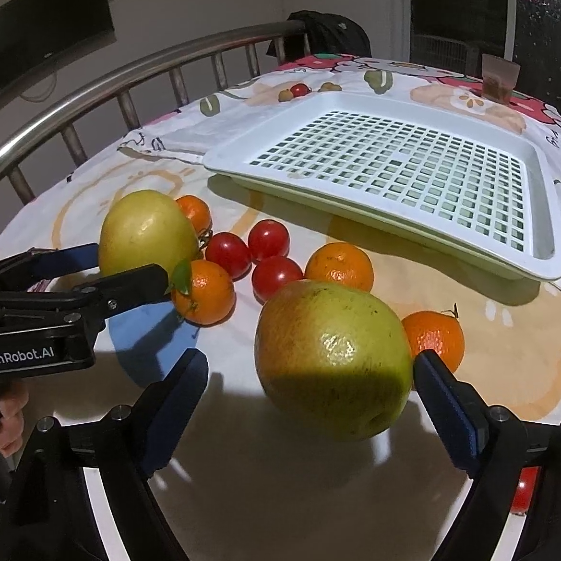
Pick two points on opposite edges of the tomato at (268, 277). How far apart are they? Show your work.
Real size ≈ 2.9 cm
Edge pixels: (253, 287), (294, 262)
Size in pixels = √((294 − 253)² + (287 − 262)²) = 48 px
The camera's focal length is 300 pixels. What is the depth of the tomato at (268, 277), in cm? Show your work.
Distance = focal length × real size / size in pixels = 300 × 2.9 / 48 = 18.1 cm
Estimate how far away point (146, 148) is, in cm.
35.3
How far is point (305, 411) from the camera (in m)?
0.10
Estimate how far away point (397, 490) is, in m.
0.11
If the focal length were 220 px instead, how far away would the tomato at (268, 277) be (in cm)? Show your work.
Distance = focal length × real size / size in pixels = 220 × 2.9 / 48 = 13.3 cm
